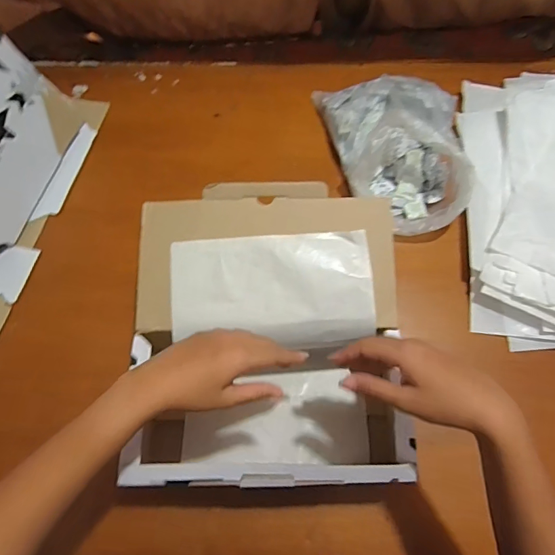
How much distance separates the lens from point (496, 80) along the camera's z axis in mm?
682

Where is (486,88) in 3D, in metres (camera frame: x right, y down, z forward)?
(0.328, -0.296, 0.647)

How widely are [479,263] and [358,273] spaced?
0.644 ft

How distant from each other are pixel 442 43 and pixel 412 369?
712mm

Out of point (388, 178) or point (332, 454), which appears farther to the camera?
point (388, 178)

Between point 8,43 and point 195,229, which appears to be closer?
point 195,229

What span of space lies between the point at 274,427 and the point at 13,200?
0.469m

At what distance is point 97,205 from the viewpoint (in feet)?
2.010

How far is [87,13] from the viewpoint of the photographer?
0.721m

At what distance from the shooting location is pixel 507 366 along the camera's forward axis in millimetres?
523

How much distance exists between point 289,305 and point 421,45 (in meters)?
0.629

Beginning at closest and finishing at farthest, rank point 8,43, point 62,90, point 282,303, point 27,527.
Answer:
point 27,527
point 282,303
point 8,43
point 62,90

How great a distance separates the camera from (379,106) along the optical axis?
1.966ft

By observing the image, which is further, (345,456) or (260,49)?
(260,49)

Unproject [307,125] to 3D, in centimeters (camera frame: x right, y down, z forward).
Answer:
(4.9, -25.1, 68.0)

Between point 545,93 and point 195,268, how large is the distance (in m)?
0.584

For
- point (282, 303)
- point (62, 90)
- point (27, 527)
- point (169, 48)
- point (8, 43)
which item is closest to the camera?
point (27, 527)

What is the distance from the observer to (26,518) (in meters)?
0.281

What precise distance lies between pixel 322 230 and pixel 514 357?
300mm

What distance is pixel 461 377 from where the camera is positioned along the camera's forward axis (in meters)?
0.305

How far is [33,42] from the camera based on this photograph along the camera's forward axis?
774 mm

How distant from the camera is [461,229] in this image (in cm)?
56.4

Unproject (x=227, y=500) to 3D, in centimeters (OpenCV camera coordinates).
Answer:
(-5.5, 24.5, 45.7)
